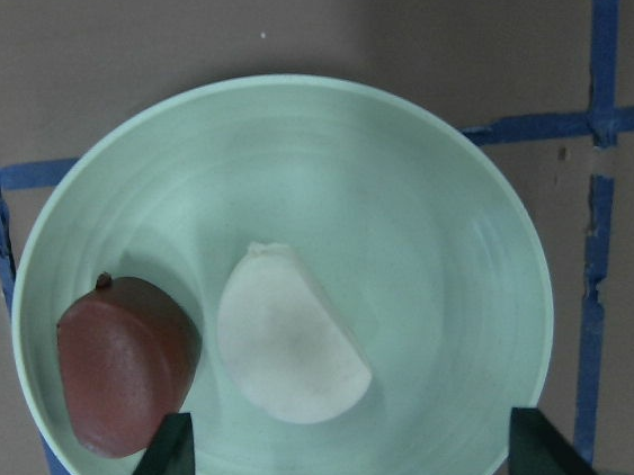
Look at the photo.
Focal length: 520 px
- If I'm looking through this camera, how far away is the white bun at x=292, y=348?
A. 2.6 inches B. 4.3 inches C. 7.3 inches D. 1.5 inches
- C
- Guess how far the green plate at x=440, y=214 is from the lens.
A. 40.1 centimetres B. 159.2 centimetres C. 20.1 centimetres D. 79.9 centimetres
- C
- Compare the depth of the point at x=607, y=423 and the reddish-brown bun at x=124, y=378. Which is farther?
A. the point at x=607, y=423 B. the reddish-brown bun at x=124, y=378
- A
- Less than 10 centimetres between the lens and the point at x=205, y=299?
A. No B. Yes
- A
